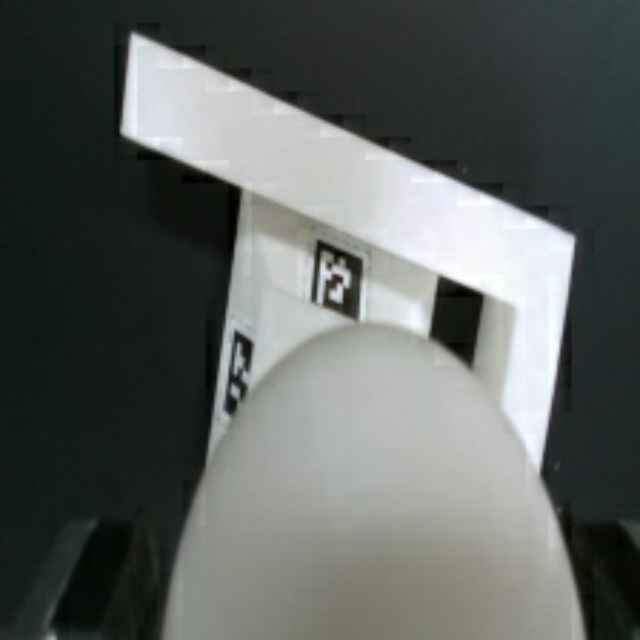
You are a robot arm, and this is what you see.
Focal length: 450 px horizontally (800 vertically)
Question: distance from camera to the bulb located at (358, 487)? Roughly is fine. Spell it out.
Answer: Six centimetres

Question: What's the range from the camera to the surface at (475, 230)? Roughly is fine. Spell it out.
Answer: Seventeen centimetres

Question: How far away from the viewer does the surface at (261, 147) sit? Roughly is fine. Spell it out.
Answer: Sixteen centimetres

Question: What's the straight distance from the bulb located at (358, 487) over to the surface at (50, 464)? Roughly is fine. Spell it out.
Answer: Eighteen centimetres

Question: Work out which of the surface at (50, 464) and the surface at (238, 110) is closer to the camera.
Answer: The surface at (238, 110)

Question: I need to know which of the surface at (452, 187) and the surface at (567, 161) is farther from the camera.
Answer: The surface at (567, 161)

